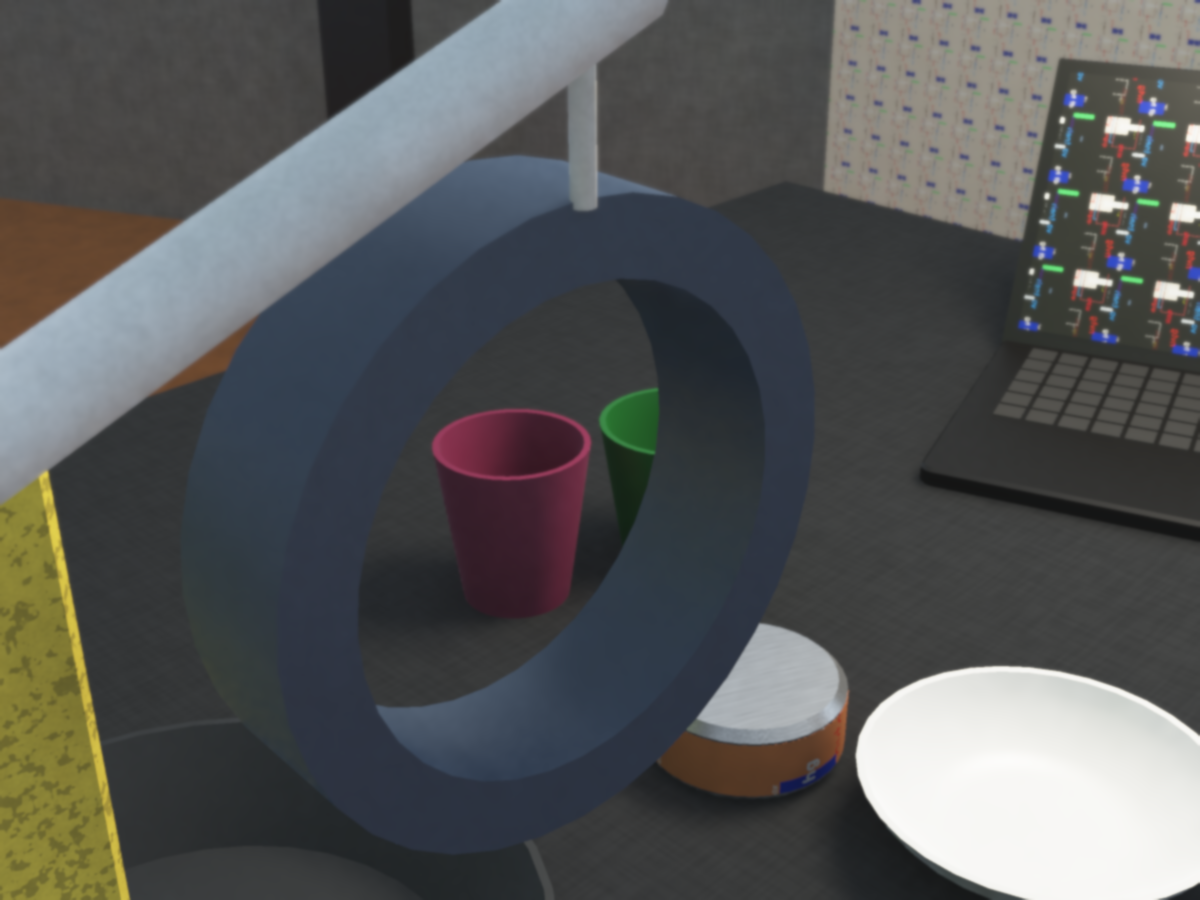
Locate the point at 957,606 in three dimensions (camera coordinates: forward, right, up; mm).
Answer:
(744, 175, -76)

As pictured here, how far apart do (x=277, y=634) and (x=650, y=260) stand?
7.0 centimetres

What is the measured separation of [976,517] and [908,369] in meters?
0.199

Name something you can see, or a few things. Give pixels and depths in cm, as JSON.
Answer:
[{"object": "can", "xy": [766, 722], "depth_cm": 60.4}, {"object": "cup", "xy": [517, 513], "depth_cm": 70.1}]

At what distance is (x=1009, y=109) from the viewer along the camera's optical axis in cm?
223.2

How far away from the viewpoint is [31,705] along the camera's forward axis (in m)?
0.231

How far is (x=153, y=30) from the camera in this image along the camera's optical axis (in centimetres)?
407.0

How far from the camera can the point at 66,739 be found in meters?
0.237

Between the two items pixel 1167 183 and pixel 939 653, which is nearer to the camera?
pixel 939 653

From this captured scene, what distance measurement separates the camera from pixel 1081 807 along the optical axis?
1.982 ft

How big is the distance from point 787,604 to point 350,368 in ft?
1.917

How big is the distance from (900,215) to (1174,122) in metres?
0.339

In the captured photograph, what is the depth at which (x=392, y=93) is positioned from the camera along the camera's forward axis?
16.8 cm

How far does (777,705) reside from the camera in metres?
0.614

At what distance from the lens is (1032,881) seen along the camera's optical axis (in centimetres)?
56.7

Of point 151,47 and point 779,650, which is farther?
point 151,47

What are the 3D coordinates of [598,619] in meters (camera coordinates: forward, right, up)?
(0.256, 0.000, -0.028)

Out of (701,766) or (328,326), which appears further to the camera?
(701,766)
